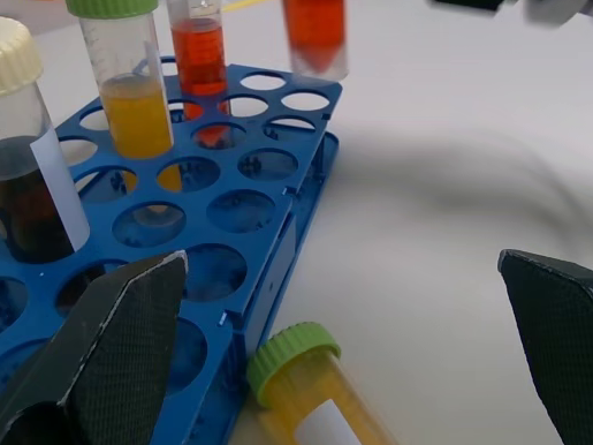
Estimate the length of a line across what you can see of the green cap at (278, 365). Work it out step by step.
True size ≈ 3.2 cm
Edges: (250, 385), (327, 332)
Size in the image = √((327 - 250)² + (385 - 332)²) = 93 px
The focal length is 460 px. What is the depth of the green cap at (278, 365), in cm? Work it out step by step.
Distance = focal length × true size / size in the image = 460 × 3.2 / 93 = 15.8 cm
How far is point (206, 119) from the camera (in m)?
0.24
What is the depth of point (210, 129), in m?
0.24
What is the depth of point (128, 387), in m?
0.07
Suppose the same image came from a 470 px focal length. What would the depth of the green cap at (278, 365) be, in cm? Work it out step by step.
Distance = focal length × true size / size in the image = 470 × 3.2 / 93 = 16.2 cm
